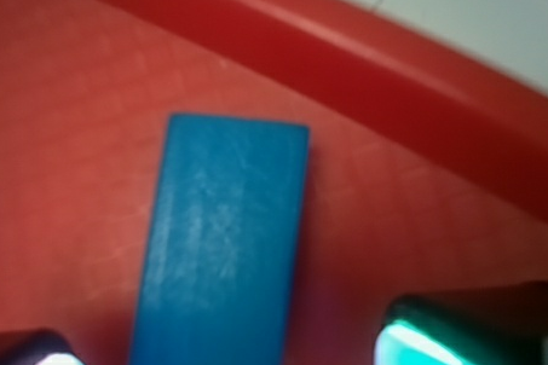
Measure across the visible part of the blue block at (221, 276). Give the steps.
Actual size ≈ 3.4 cm
Endpoints: (143, 266), (292, 286)
Apparent size = √((292 − 143)² + (286 − 266)²) = 150 px
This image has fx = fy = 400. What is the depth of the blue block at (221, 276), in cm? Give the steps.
Distance from the camera = focal length × actual size ÷ apparent size = 400 × 3.4 ÷ 150 = 9.1 cm
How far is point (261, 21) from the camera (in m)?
0.093
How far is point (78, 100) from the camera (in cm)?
10.7
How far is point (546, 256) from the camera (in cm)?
8.9
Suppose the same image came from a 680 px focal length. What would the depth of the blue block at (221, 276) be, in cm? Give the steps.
Distance from the camera = focal length × actual size ÷ apparent size = 680 × 3.4 ÷ 150 = 15.4 cm
